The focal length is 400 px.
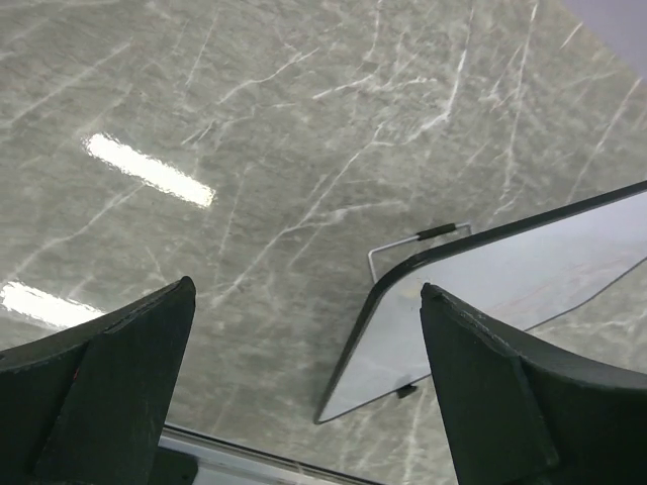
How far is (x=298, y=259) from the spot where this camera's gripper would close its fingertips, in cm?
27.7

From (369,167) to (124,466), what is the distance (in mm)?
400

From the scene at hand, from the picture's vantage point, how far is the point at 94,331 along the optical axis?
0.307 feet

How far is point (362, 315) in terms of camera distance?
0.212m

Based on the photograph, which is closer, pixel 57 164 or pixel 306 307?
pixel 57 164

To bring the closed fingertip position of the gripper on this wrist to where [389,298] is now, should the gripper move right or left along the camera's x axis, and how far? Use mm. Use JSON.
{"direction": "right", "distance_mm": 40}

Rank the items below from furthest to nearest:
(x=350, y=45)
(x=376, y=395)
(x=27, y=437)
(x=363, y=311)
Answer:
(x=350, y=45), (x=376, y=395), (x=363, y=311), (x=27, y=437)

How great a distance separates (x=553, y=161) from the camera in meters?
0.563

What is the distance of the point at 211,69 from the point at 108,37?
9.4 cm

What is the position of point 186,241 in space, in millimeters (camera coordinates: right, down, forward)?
(-132, -3, 385)

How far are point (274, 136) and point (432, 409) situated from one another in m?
0.374

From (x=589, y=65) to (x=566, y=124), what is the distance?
0.358 ft

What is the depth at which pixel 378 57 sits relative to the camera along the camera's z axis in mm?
462

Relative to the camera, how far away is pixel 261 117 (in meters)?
0.412

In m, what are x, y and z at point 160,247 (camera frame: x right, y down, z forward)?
(-0.154, 0.002, 0.376)

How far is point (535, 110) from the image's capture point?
551 mm

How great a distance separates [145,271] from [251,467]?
22.7 centimetres

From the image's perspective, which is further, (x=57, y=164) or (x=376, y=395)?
(x=376, y=395)

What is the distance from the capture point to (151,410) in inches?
4.46

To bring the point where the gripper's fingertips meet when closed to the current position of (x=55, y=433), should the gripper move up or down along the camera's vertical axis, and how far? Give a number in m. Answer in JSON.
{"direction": "down", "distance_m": 0.018}

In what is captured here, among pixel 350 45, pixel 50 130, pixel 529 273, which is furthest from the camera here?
pixel 350 45

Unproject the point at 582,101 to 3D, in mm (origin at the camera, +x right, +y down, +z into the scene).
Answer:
(390, -215, 585)

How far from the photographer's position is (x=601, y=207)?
8.91 inches

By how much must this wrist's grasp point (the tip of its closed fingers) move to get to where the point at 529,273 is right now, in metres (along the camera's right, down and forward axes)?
(0.154, 0.002, 0.131)

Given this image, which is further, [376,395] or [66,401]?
[376,395]

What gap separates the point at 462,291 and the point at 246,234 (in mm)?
233

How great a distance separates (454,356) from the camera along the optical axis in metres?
0.111
